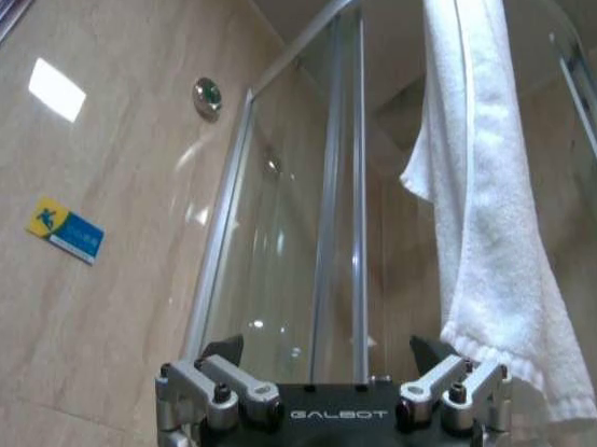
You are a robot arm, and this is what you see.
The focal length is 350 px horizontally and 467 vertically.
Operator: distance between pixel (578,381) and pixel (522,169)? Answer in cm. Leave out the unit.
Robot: 17.7
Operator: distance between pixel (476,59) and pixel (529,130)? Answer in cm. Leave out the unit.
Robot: 106.3
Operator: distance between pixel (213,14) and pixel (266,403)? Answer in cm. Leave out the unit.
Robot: 125.0
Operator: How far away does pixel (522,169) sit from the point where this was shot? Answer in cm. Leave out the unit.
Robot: 40.0
